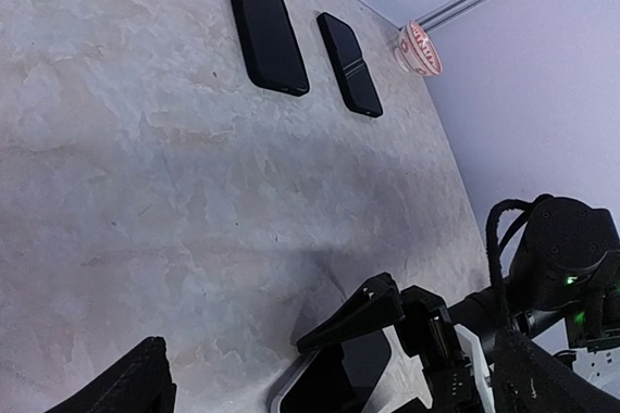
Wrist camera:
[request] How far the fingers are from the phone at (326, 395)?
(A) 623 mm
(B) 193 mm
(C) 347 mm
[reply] B
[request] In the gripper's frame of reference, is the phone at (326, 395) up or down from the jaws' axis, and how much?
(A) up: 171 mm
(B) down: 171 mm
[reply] B
